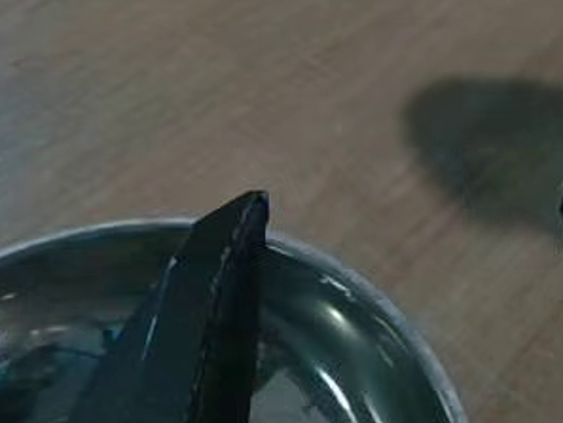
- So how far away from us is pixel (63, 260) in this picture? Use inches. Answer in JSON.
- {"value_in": 9.3}
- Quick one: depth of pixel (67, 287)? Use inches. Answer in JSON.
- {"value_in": 9.4}
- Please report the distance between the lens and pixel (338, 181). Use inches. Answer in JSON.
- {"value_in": 13.2}
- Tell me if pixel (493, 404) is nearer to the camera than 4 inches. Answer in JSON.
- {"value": false}
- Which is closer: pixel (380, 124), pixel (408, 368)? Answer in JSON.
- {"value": "pixel (408, 368)"}
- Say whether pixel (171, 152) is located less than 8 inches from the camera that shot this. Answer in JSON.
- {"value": false}
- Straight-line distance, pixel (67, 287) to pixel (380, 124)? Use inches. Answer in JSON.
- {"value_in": 6.8}
